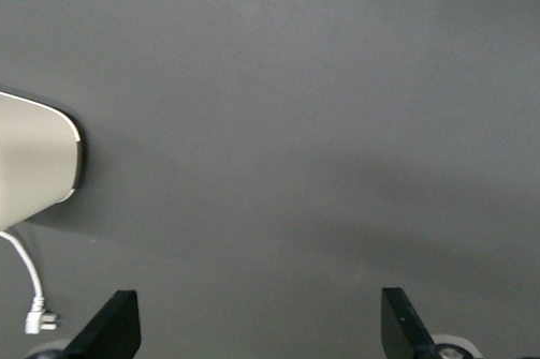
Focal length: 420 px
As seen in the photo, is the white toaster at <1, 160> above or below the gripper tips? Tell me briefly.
In the photo, the white toaster at <1, 160> is above the gripper tips.
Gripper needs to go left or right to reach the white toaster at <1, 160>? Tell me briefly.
With respect to the fingers, the white toaster at <1, 160> is located on the left.
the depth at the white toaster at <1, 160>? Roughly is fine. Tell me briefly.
The range from the camera to the white toaster at <1, 160> is 42 centimetres.
